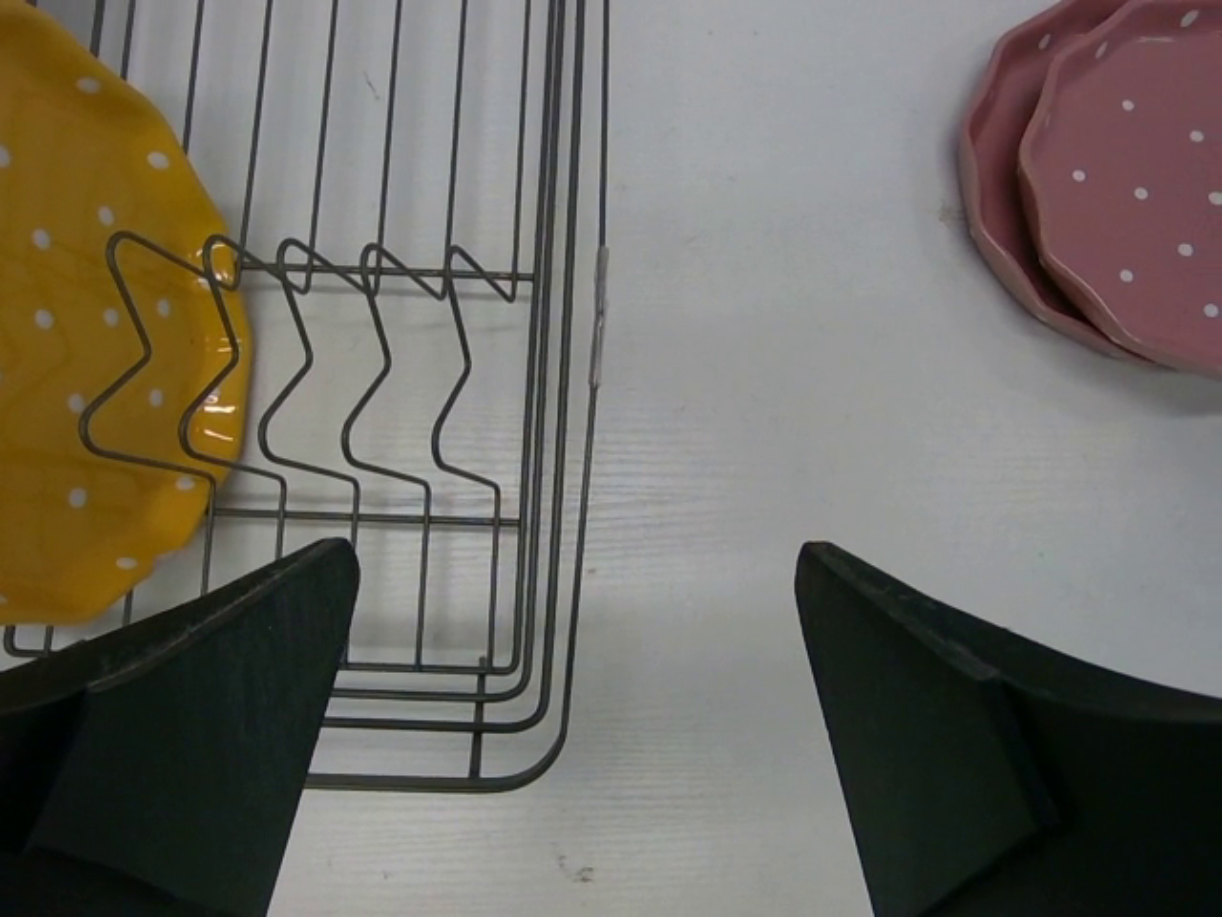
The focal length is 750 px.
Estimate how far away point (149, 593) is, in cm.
32.2
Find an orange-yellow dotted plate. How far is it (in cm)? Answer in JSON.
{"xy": [96, 167], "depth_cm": 27.0}
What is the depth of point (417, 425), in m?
0.339
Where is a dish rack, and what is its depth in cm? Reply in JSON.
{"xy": [401, 157], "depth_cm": 35.5}
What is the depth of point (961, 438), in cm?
35.2
